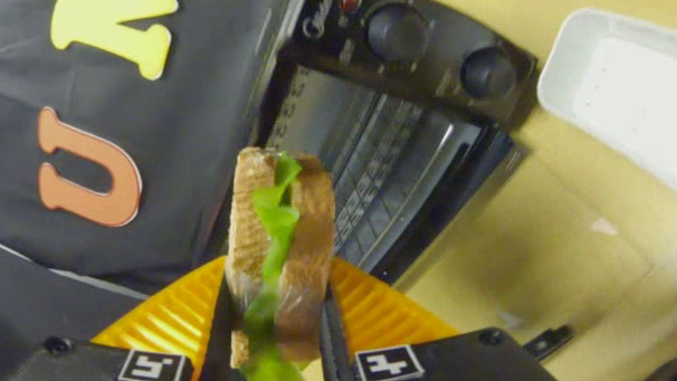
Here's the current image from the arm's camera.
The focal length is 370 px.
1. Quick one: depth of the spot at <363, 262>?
37.1 cm
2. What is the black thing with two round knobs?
It is a toaster oven.
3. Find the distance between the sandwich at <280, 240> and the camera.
11.7 cm
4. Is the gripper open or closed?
Closed around an object.
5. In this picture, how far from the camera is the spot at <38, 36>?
50.0 cm
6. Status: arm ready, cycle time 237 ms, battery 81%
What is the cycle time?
237 ms
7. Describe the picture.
A gripper with orange fingers holds a sandwich with green lettuce above a table with a black toaster oven, a white tray and colourful letters on a dark surface.
